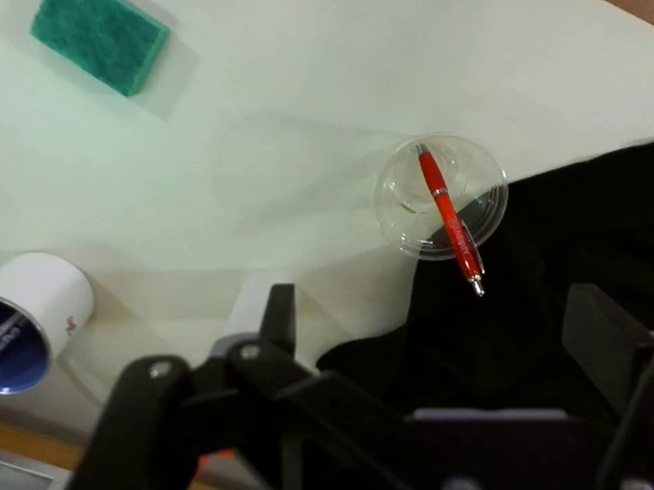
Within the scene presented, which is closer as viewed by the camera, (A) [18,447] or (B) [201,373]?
(B) [201,373]

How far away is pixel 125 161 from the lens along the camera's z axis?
16.93 inches

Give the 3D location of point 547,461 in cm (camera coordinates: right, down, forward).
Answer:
(3.7, 3.7, 8.4)

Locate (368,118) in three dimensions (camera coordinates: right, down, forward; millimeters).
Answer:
(33, -103, 406)

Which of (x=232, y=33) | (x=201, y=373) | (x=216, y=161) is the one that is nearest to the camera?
(x=201, y=373)

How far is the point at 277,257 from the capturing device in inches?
18.14

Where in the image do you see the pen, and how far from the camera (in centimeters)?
(447, 211), 38.9 centimeters

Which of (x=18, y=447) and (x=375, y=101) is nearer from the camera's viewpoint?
(x=375, y=101)

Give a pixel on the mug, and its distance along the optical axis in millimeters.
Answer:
(53, 292), 435 millimeters

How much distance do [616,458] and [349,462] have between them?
40 mm

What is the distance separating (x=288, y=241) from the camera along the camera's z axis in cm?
45.4

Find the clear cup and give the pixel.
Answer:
[398, 221]

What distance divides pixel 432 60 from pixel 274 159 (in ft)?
0.487

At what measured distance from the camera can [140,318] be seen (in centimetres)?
49.7

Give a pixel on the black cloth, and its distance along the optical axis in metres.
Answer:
[588, 235], 0.421 metres

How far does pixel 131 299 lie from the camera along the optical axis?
1.601 ft

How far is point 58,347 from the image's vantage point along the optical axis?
42.9cm

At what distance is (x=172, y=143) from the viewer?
0.422 meters

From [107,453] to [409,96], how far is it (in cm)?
36.2

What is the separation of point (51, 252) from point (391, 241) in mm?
316

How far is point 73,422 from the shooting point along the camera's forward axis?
0.562 m
